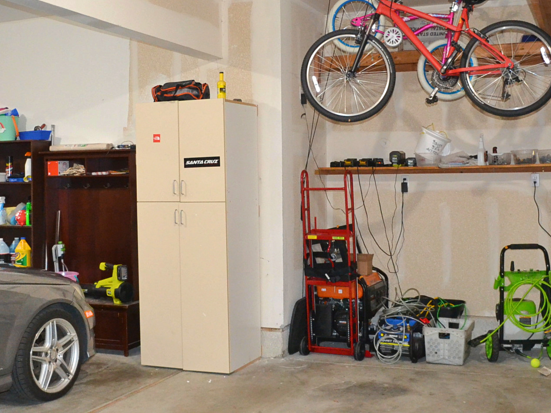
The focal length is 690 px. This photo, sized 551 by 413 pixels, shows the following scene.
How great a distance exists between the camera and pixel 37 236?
236 inches

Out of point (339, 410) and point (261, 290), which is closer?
point (339, 410)

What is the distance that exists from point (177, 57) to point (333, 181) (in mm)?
1843

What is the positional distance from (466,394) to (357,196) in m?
2.32

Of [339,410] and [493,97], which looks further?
[493,97]

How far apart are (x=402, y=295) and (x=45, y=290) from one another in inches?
129

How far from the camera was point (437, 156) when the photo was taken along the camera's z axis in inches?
227

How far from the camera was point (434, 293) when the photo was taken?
6174 millimetres

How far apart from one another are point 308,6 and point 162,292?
2.76 metres

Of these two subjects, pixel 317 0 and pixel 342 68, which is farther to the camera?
pixel 317 0

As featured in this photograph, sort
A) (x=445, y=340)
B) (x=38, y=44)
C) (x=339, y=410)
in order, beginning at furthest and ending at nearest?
(x=38, y=44), (x=445, y=340), (x=339, y=410)

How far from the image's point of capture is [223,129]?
4.95 m

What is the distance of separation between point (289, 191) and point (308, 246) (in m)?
0.51

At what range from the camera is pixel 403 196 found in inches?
245

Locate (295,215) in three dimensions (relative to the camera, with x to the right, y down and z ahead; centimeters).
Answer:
(17, 8, 581)

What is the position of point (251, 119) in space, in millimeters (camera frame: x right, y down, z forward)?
(-191, -693, 5400)

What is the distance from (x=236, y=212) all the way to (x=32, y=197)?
199 centimetres

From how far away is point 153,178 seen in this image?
17.0 feet

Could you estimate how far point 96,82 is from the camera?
6.08 meters

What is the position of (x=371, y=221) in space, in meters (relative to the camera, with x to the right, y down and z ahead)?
(0.88, 0.13, 6.37)

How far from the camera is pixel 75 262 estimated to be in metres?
6.15

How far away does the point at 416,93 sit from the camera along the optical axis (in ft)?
20.3

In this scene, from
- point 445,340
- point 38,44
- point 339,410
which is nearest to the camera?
point 339,410
